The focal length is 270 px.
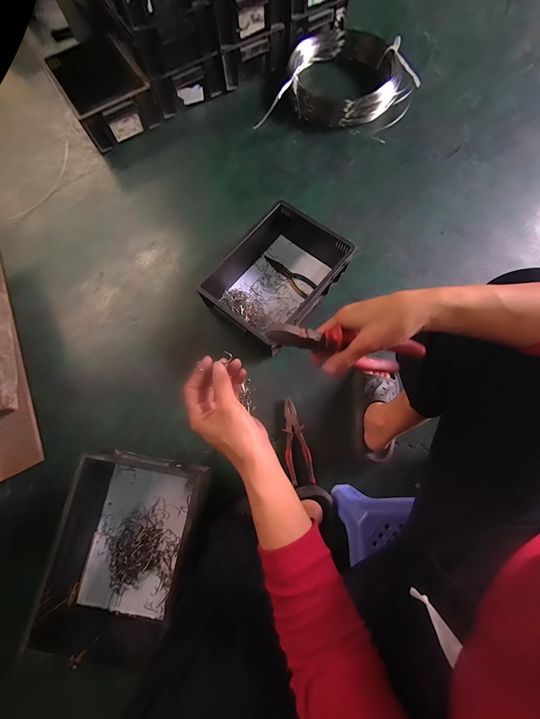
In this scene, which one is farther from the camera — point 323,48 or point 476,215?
point 323,48

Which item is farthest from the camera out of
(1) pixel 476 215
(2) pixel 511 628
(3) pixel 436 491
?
(1) pixel 476 215

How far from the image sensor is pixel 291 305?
751mm

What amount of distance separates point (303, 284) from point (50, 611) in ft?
2.89

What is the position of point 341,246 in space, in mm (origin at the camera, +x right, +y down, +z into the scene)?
(179, -282, 681)

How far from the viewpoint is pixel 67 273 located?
2.677 ft

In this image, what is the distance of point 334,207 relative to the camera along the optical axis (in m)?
0.84

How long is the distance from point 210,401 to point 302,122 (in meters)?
1.07

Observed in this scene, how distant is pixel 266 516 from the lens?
0.880ft

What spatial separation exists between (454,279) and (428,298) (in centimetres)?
65.1

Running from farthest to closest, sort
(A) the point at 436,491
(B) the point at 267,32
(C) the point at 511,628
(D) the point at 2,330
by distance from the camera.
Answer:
1. (B) the point at 267,32
2. (D) the point at 2,330
3. (A) the point at 436,491
4. (C) the point at 511,628

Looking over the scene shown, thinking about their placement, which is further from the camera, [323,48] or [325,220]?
[323,48]

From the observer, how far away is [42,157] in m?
0.96

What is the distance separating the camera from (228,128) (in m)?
1.06

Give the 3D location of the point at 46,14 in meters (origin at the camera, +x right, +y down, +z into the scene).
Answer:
(-0.895, -1.383, 1.092)

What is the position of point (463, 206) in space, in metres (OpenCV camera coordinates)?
(0.579, -0.459, 0.815)

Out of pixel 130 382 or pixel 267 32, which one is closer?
pixel 130 382

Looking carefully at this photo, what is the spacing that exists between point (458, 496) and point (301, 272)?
2.125ft

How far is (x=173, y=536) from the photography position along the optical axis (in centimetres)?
60.2

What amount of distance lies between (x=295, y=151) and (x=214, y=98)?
0.38 meters

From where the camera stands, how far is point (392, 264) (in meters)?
0.77

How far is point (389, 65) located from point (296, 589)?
1.46 m

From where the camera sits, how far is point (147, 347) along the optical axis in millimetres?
753
